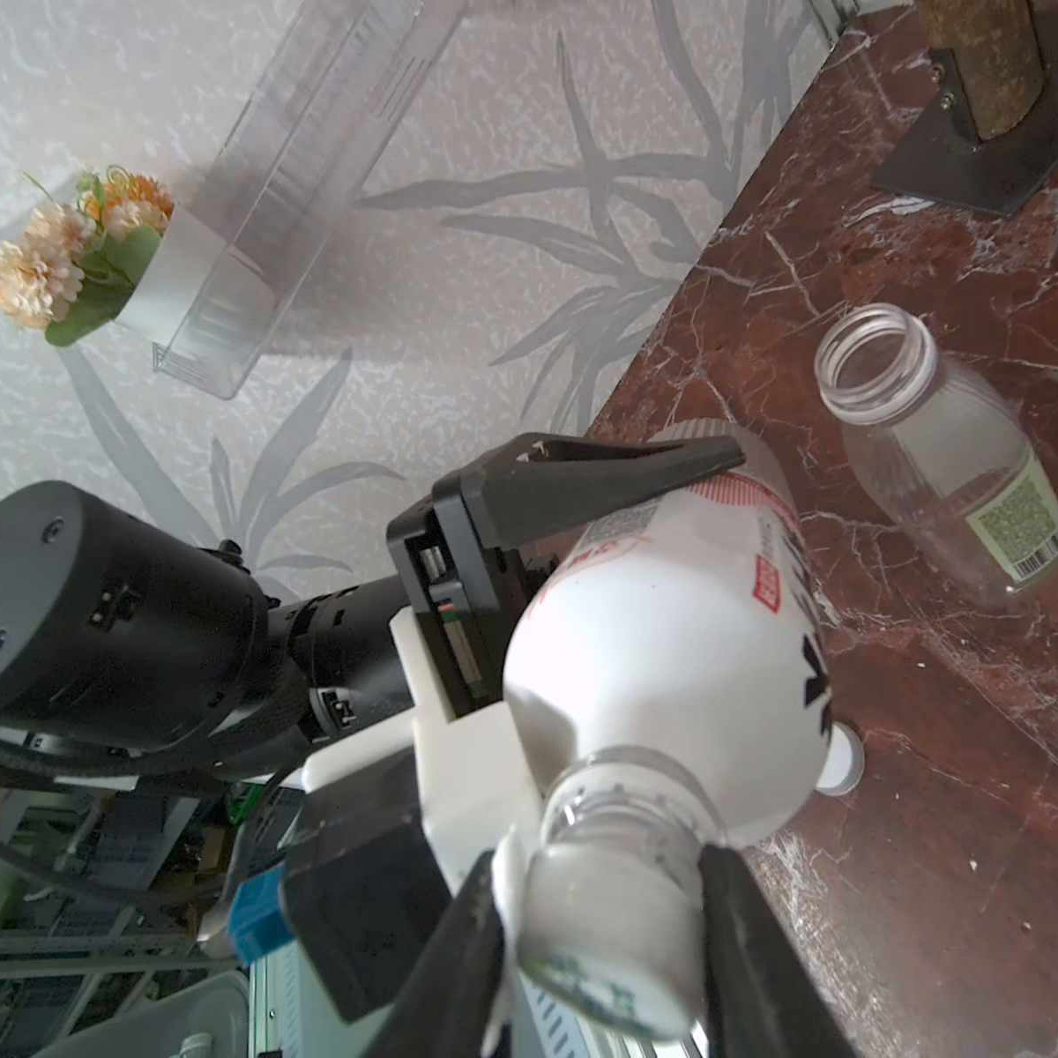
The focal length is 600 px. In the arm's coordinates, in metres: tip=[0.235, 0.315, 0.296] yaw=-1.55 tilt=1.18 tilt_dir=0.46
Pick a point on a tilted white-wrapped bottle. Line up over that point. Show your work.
Tilted white-wrapped bottle: pixel (674, 659)
Where the gripper would land: (606, 872)
Offset right in the image ≈ 0.007 m
Offset up in the image ≈ 0.034 m
Image right, in the arm's axes = (cos(yaw), sin(yaw)) = (cos(-1.55), sin(-1.55)) = (0.021, -1.000)
Image up, in the arm's axes = (-sin(yaw), cos(yaw)) = (1.000, 0.021)
Move = offset right × image right + offset up × image up = 0.007 × (0.021, -1.000) + 0.034 × (1.000, 0.021) = (0.034, -0.006) m
New position = tip + move = (0.235, 0.315) + (0.034, -0.006) = (0.269, 0.309) m
Distance to move = √(0.034² + (-0.006)²) = 0.035 m
Lined up before the move (within 0.02 m)? 0.035 ≥ 0.02, so no
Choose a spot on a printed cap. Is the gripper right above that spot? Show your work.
Printed cap: pixel (601, 944)
Where the gripper would land: (606, 872)
Offset right in the image ≈ 0.013 m
Offset up in the image ≈ -0.008 m
Image right, in the arm's axes = (cos(yaw), sin(yaw)) = (cos(-1.55), sin(-1.55)) = (0.021, -1.000)
Image up, in the arm's axes = (-sin(yaw), cos(yaw)) = (1.000, 0.021)
Move = offset right × image right + offset up × image up = 0.013 × (0.021, -1.000) + (-0.008) × (1.000, 0.021) = (-0.008, -0.013) m
New position = tip + move = (0.235, 0.315) + (-0.008, -0.013) = (0.227, 0.302) m
Distance to move = √((-0.008)² + (-0.013)²) = 0.015 m
Lined up (within 0.02 m)? 0.015 < 0.02, so yes
